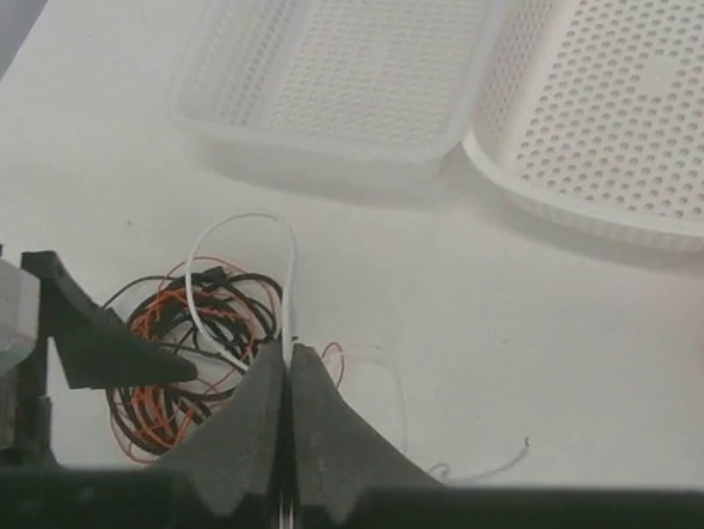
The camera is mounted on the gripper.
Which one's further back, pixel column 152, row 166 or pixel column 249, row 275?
pixel column 152, row 166

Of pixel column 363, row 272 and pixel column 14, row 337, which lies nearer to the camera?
pixel column 14, row 337

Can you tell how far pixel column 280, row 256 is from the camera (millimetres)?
604

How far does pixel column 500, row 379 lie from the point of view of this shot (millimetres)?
514

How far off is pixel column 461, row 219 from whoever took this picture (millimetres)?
577

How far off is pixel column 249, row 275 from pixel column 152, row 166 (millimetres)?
190

